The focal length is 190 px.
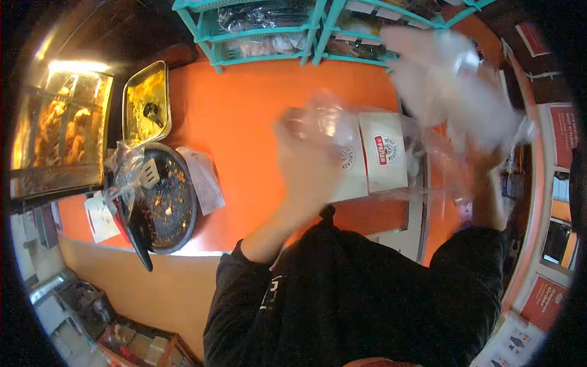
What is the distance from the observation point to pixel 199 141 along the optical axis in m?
0.51

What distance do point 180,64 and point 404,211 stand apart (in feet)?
3.02

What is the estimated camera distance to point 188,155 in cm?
45.1

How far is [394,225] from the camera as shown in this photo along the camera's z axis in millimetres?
562

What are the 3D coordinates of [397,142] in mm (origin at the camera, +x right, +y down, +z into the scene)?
(231, -110, 379)

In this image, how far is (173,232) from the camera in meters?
0.48

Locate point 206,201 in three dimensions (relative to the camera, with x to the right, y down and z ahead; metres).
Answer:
(-0.258, 0.034, 0.493)

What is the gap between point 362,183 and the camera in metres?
0.38

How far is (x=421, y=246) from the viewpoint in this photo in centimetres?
54.2

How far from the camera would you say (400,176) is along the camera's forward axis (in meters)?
0.39

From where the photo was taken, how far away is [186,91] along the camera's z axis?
0.48m

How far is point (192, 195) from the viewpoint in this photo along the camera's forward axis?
471 mm

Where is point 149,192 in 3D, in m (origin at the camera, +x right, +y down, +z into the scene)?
(-0.480, 0.009, 0.473)

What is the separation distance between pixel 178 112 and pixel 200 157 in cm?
19.9
